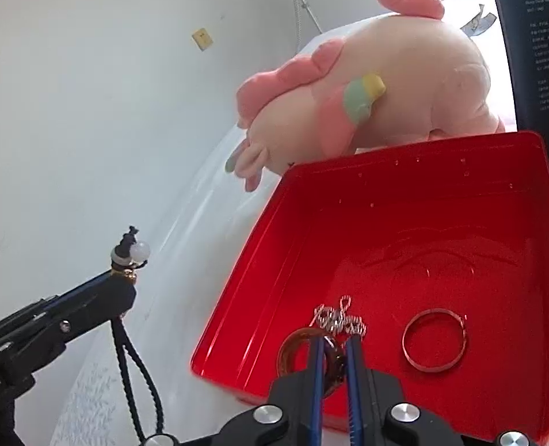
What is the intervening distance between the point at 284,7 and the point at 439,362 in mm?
1784

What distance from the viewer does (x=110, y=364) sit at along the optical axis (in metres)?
0.46

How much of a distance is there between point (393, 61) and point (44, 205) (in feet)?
3.49

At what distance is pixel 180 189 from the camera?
4.425 feet

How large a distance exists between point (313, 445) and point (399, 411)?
2.2cm

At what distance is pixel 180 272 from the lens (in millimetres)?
494

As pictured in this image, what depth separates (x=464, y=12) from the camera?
65.4 cm

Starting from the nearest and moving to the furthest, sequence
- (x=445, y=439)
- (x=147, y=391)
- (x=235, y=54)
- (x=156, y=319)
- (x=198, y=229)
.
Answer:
(x=445, y=439) → (x=147, y=391) → (x=156, y=319) → (x=198, y=229) → (x=235, y=54)

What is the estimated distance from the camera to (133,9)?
1.14 m

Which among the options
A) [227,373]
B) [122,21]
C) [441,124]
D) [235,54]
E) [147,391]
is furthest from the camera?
[235,54]

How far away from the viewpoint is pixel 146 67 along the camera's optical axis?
3.975 ft

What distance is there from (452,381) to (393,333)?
0.207ft

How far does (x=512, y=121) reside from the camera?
0.32 meters

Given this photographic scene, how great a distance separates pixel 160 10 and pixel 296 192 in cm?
131.3

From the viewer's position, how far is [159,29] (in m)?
1.24

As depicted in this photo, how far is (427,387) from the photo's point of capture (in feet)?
0.68

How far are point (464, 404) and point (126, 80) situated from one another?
1.35m

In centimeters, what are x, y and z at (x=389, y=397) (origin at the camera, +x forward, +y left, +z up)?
(8.1, -2.9, -4.6)

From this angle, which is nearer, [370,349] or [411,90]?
[370,349]

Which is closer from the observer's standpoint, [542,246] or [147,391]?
[542,246]

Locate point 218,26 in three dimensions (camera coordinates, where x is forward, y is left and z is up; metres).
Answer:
(1.441, 0.289, 0.902)

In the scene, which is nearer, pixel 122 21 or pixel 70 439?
pixel 70 439

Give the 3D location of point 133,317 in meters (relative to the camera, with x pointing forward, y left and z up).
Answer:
(0.495, 0.220, -0.137)
